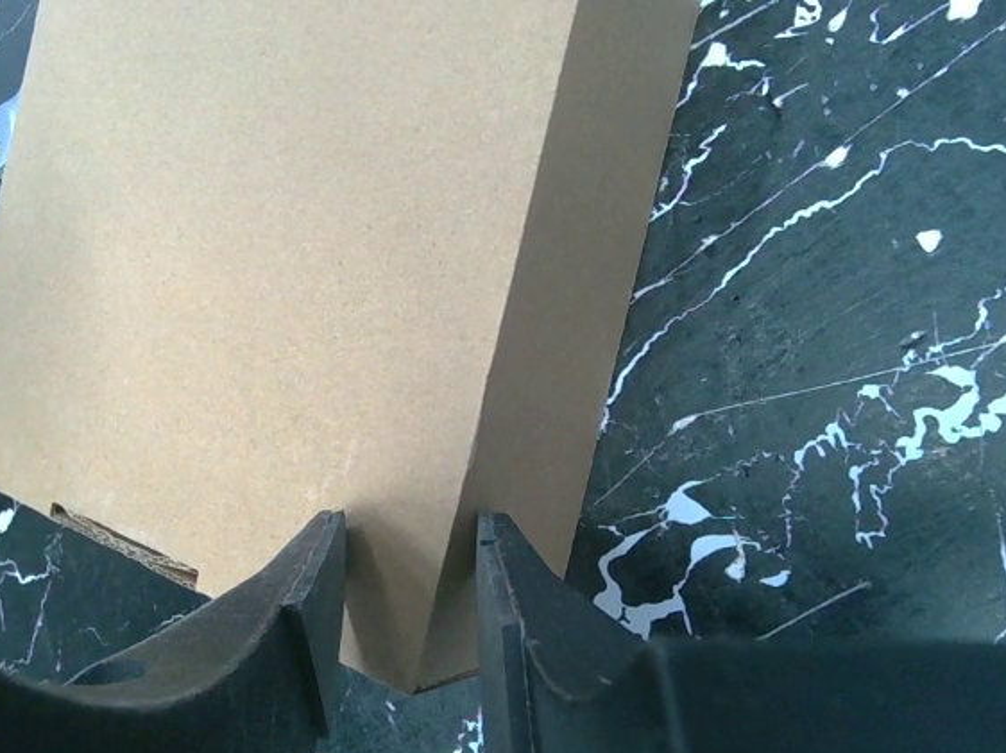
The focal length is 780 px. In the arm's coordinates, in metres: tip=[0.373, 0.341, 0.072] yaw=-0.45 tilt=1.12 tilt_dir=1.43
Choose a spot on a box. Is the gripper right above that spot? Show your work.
Box: at (326, 201)
Where the gripper would land: (411, 528)
Offset right in the picture ≈ -0.013 m
Offset up in the picture ≈ 0.066 m
Picture right, in the arm's axes = (cos(yaw), sin(yaw)) = (cos(-0.45), sin(-0.45)) = (0.900, -0.435)
Picture up, in the arm's axes = (-sin(yaw), cos(yaw)) = (0.435, 0.900)
Move = offset right · picture right + offset up · picture up = -0.013 · (0.900, -0.435) + 0.066 · (0.435, 0.900) = (0.017, 0.065) m
New position = tip + move = (0.373, 0.341) + (0.017, 0.065) = (0.390, 0.406) m
Distance to move = √(0.017² + 0.065²) = 0.067 m
Lined up (within 0.02 m)? 0.067 ≥ 0.02, so no
